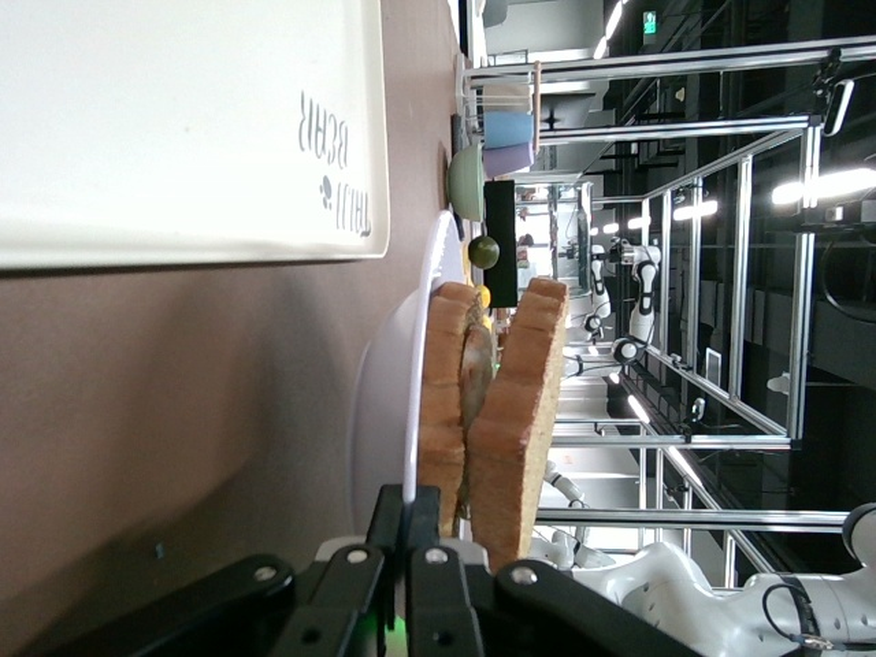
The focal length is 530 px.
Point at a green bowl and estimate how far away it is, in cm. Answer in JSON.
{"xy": [467, 164], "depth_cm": 88.4}
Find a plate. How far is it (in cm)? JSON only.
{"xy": [385, 418], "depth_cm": 16.9}
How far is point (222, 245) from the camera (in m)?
0.18
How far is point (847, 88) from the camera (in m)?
1.17
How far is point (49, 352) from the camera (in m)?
0.12
